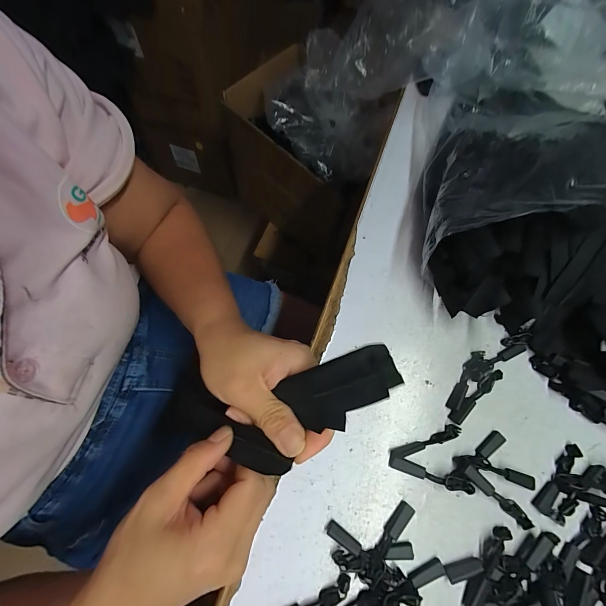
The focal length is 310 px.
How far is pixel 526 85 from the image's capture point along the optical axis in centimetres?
34.4

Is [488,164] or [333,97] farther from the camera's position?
[333,97]

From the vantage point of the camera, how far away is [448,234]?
227 mm

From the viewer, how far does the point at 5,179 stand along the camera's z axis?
6.33 inches

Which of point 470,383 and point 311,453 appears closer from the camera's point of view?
point 311,453

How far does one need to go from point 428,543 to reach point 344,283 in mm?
203

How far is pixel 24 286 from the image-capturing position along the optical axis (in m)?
0.173

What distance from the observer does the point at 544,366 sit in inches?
10.08

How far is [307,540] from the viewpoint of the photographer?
20.9 centimetres

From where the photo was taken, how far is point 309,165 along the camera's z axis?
0.574m

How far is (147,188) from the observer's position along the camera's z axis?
0.864 feet

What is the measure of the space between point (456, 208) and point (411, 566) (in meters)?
0.254

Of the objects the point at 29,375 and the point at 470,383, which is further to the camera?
the point at 470,383

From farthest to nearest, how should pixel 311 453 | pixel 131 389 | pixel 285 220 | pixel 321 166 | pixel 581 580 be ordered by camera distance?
pixel 285 220 → pixel 321 166 → pixel 131 389 → pixel 581 580 → pixel 311 453

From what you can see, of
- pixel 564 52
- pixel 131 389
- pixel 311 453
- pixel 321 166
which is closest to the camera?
pixel 311 453

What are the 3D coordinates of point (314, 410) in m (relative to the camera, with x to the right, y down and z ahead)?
(0.007, 0.061, 0.175)

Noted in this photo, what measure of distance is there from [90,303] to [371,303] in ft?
0.703

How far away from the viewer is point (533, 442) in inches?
9.42

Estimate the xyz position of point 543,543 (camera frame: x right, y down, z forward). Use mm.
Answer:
(160, 160, 204)

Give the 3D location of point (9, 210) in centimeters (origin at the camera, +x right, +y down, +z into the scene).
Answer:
(-16.0, -5.1, 16.8)

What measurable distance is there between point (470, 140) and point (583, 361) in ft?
0.690

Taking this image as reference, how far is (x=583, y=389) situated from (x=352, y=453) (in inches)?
7.44

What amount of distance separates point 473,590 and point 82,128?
1.306ft
